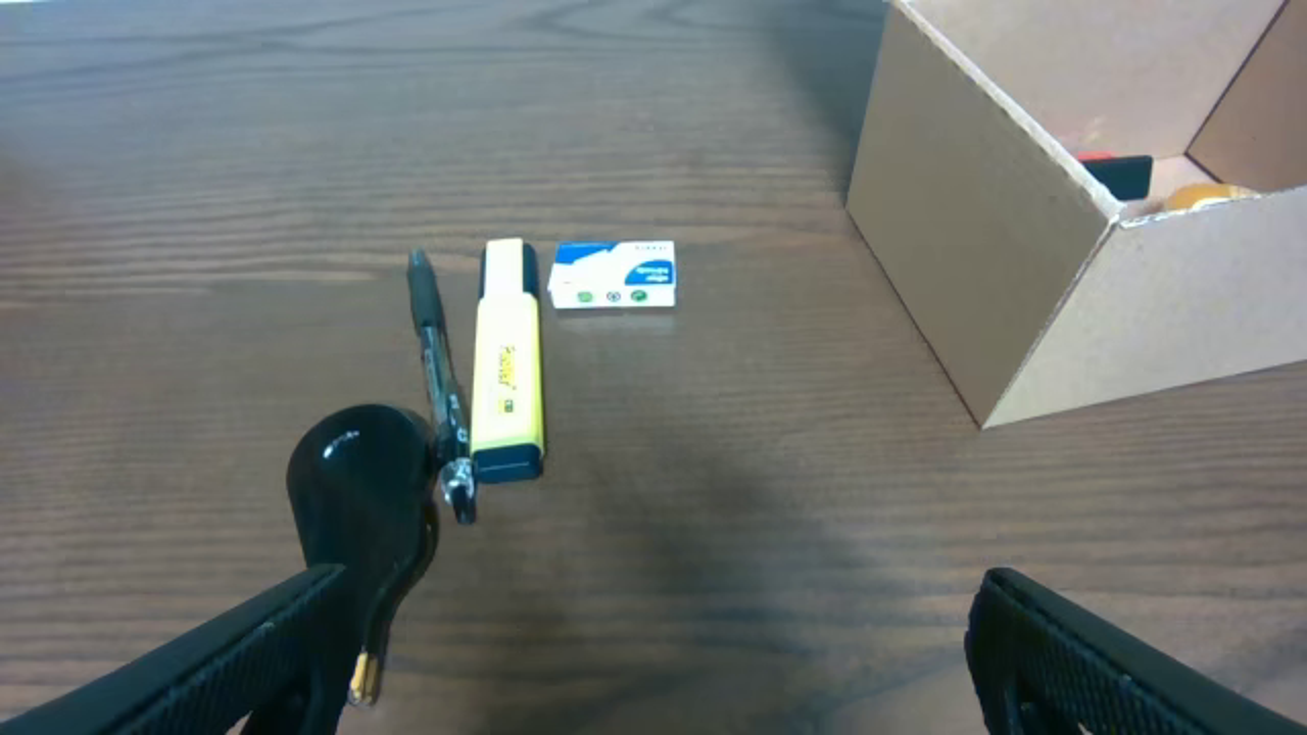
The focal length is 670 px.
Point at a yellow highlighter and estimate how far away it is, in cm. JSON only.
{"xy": [505, 370], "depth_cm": 24.9}
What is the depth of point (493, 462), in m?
0.229
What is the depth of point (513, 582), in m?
0.215
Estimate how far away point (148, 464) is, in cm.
24.6
